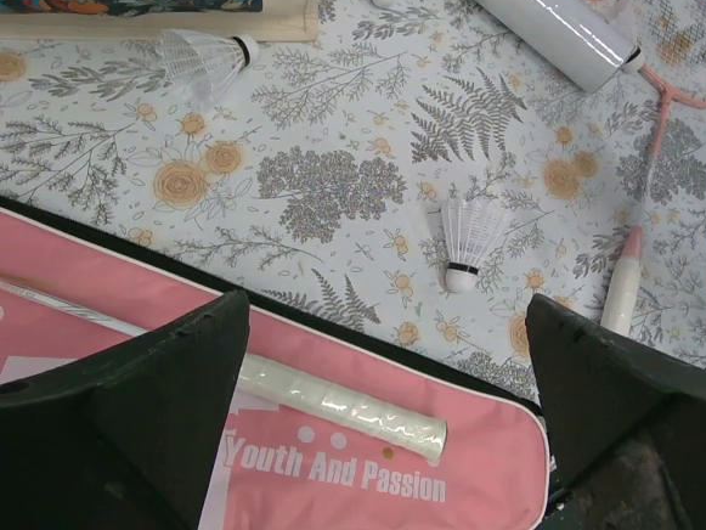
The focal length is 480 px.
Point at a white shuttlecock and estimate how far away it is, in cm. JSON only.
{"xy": [476, 223], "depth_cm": 39.7}
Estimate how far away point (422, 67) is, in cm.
48.6
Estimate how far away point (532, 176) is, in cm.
48.6
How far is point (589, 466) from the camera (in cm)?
10.2
